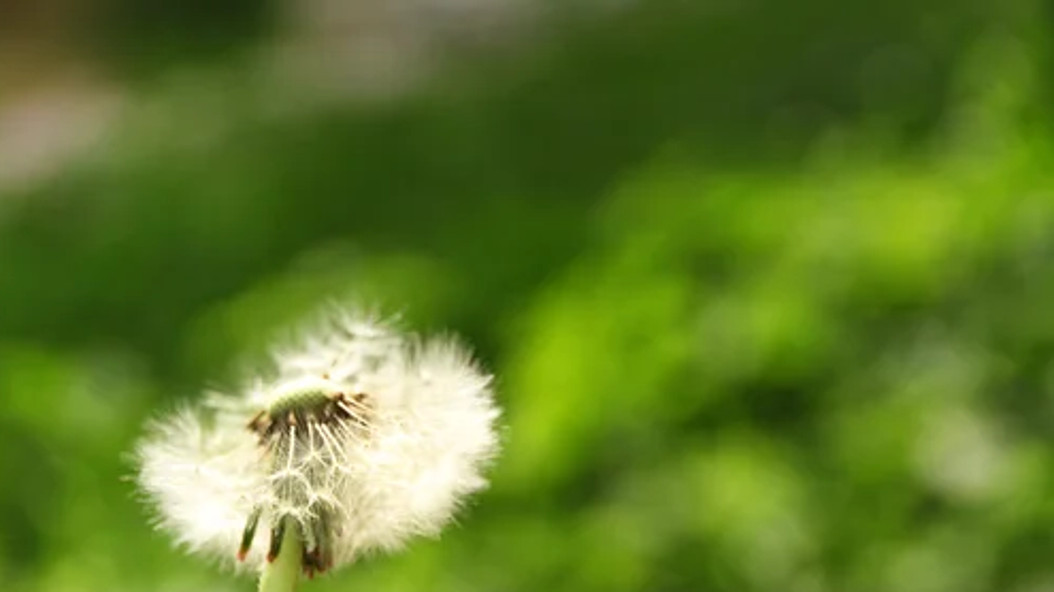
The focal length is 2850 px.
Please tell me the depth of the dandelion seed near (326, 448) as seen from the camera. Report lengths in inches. 12 inches
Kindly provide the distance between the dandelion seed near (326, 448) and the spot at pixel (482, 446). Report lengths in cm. 3 centimeters
